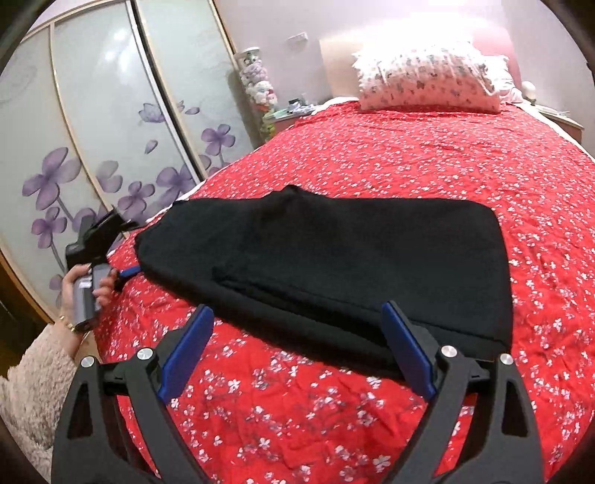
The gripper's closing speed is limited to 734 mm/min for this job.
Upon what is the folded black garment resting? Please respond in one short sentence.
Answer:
The folded black garment is resting on the bed's red floral cover.
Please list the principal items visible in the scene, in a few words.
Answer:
Bed, pillows, black garment, sliding wardrobe, hand-held gripper
Say the depth of the point at (232, 373). Measure in cm.
Answer:
15.4
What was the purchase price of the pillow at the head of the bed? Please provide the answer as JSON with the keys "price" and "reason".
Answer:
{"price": null, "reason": "The purchase price cannot be determined from the photo."}
The red bedspread seen at (409, 156) — depth? Measure in cm.
Answer:
42.9
the depth at the point at (340, 328)? Measure in cm.
Answer:
16.8
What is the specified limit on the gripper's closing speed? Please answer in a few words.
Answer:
734 mm/min
Report the depth value at the point at (132, 176). Measure in cm.
Answer:
120.2
